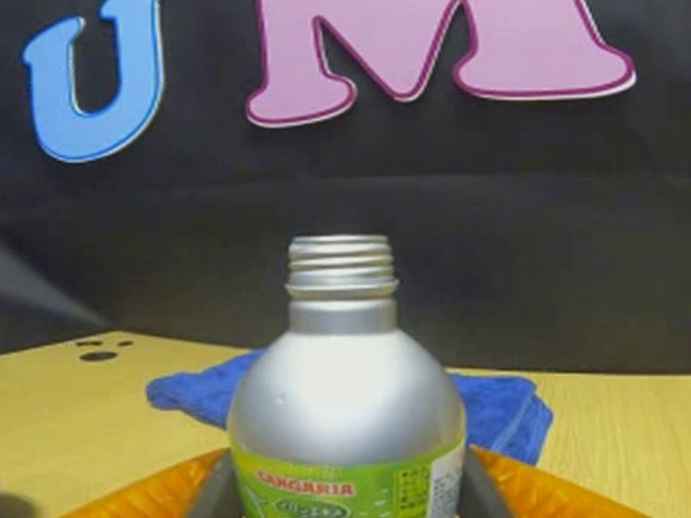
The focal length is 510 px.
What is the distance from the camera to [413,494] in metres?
0.108

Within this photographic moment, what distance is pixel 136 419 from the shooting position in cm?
38.3

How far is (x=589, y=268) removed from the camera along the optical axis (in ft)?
1.257

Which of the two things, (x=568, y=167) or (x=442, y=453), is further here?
(x=568, y=167)

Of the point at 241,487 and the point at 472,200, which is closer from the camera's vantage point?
the point at 241,487

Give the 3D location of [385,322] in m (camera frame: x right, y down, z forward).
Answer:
(0.010, 0.018, 0.123)

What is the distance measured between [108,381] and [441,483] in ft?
1.586

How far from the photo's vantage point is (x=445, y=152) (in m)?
0.408

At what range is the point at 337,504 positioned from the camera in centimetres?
10.4

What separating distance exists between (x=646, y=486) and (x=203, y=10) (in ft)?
2.030

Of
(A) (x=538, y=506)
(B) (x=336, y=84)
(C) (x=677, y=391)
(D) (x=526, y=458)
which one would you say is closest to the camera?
(A) (x=538, y=506)

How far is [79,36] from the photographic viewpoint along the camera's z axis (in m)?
0.528

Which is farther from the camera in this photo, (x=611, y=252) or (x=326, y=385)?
(x=611, y=252)

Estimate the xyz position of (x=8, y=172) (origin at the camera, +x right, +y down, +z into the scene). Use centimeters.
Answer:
(-55.0, -16.8, 65.7)

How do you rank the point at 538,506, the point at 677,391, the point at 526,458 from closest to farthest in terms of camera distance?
the point at 538,506 < the point at 526,458 < the point at 677,391

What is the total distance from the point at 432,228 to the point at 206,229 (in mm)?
256

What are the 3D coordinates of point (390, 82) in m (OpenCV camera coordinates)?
(0.039, -0.177, 0.409)

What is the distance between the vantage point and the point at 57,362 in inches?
22.40

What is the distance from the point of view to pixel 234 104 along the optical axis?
0.481 meters

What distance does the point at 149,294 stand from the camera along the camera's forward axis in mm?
607

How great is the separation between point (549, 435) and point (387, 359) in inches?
10.14

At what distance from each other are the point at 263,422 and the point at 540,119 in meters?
0.358

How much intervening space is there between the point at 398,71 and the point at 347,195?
0.456ft
